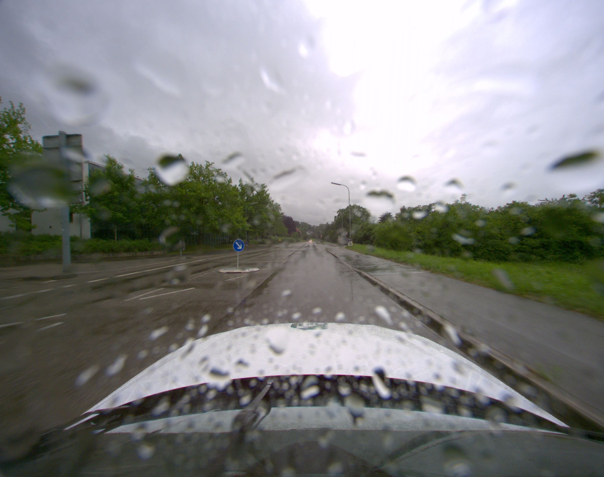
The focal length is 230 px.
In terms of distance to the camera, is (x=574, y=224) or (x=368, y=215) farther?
(x=368, y=215)

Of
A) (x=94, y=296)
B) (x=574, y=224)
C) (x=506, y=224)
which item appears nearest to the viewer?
(x=94, y=296)

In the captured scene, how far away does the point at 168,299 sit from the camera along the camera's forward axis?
5728 millimetres

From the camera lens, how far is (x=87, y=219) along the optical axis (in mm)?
23863

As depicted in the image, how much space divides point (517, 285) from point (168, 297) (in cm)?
845

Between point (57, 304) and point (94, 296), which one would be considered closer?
point (57, 304)

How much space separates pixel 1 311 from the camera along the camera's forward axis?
4.95 meters

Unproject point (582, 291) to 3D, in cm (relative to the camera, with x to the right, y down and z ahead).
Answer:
(508, 98, 415)

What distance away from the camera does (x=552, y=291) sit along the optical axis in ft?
14.8

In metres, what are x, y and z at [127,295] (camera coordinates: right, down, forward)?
(-4.90, 1.59, 6.20)

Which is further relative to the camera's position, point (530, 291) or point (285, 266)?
point (285, 266)

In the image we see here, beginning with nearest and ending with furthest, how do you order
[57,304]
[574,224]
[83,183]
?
[57,304]
[83,183]
[574,224]

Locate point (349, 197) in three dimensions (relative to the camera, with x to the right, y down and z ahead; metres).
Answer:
(5.71, -5.17, 30.09)

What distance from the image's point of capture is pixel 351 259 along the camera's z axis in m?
15.0

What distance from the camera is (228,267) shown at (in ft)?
35.3

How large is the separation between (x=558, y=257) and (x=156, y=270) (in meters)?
37.0

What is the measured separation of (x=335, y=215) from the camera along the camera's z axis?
76089mm

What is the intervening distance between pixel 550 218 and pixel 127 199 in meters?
46.0

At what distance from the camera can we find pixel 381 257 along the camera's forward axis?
1400 centimetres

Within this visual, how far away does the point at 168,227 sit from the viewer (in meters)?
27.1

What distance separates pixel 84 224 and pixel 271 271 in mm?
25650

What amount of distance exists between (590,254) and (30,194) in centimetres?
5585

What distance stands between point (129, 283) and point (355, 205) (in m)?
70.0
